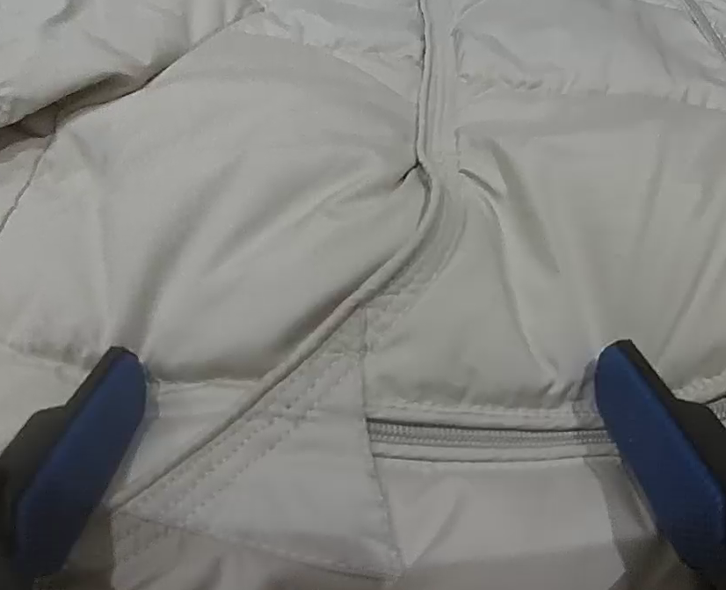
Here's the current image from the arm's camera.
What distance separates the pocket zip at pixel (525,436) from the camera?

89 mm

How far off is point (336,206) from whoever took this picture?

117 mm

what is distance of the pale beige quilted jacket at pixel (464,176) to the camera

131 mm

